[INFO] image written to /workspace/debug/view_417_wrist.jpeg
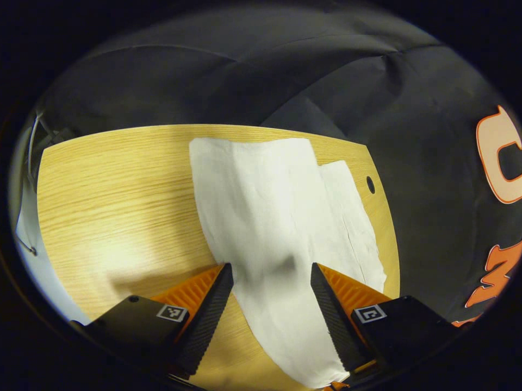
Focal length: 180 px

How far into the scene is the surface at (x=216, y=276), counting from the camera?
about 11.0 centimetres
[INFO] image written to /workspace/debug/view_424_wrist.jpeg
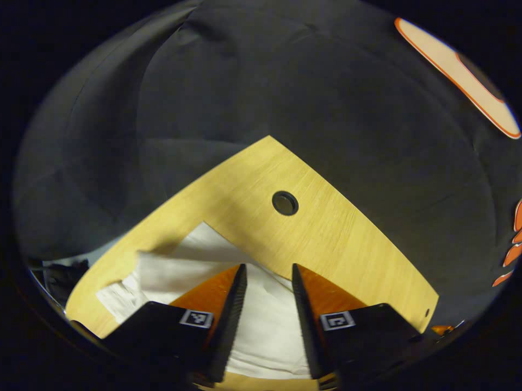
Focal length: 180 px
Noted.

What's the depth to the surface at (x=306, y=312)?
about 7.0 centimetres
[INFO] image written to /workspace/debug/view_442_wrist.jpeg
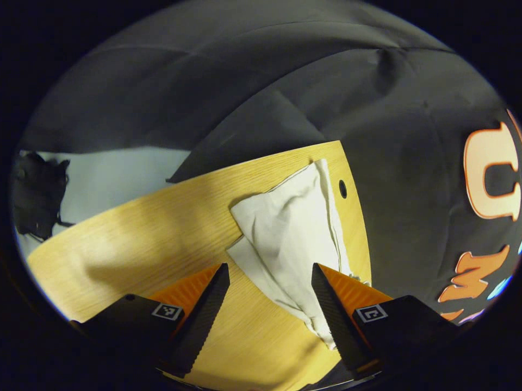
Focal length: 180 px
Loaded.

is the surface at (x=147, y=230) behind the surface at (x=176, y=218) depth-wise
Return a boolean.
false
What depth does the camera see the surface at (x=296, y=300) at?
about 22.3 centimetres
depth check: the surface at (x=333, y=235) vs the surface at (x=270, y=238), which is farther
the surface at (x=333, y=235)
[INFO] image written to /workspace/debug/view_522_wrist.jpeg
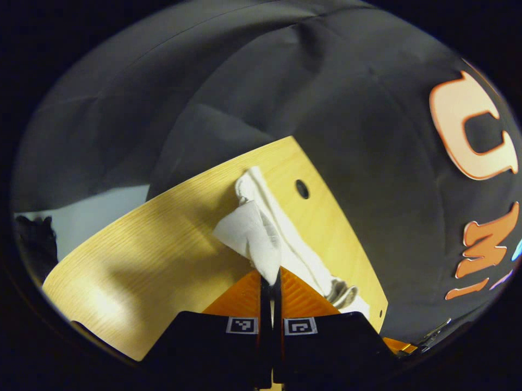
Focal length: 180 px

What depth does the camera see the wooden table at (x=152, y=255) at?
about 17.2 centimetres
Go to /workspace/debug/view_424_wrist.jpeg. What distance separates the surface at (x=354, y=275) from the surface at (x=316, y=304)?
about 34.6 centimetres
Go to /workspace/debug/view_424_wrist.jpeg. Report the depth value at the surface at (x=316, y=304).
about 7.5 centimetres
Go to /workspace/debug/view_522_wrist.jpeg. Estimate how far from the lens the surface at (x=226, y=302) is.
about 9.1 centimetres
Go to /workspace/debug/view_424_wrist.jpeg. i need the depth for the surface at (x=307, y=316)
about 6.6 centimetres
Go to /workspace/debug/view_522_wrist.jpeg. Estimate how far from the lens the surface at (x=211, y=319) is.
about 6.5 centimetres
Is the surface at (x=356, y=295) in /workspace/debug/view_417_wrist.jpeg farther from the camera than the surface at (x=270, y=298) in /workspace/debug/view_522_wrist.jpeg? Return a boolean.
false
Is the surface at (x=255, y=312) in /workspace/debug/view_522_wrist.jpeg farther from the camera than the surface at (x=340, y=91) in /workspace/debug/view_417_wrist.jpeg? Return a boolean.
false
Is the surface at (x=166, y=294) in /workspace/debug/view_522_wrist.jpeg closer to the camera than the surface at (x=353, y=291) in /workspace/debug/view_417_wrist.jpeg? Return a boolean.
false
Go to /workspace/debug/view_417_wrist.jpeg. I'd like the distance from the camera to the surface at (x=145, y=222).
about 11.5 centimetres
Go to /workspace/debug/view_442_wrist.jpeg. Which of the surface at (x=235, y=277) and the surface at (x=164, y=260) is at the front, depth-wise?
the surface at (x=164, y=260)
